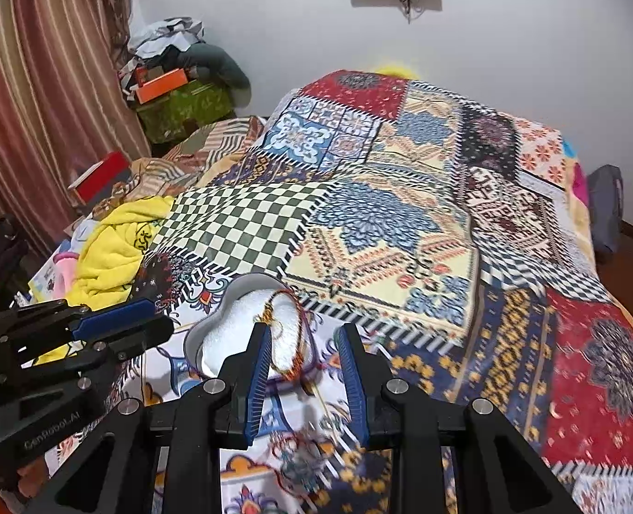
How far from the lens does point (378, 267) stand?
243 millimetres

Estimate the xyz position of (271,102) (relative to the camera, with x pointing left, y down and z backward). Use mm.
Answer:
(261, -936, -1535)

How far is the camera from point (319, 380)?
20.9 centimetres

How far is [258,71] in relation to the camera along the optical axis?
1.383 metres

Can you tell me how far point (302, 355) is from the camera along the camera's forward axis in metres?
0.187

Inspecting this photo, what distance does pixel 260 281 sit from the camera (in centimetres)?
24.2

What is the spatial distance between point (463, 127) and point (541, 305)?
47.2 centimetres

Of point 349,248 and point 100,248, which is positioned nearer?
point 349,248

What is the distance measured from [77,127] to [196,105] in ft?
2.585

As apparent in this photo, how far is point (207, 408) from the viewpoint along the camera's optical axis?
2.50 inches

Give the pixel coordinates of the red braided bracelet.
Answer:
(294, 341)

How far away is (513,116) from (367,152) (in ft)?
1.492

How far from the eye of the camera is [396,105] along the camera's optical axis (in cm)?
58.1

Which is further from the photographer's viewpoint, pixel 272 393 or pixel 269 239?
pixel 269 239

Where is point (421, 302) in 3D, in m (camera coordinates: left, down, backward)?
(-0.084, 0.036, -0.217)

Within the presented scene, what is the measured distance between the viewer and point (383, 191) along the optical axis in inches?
13.73

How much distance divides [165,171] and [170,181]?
0.266 feet
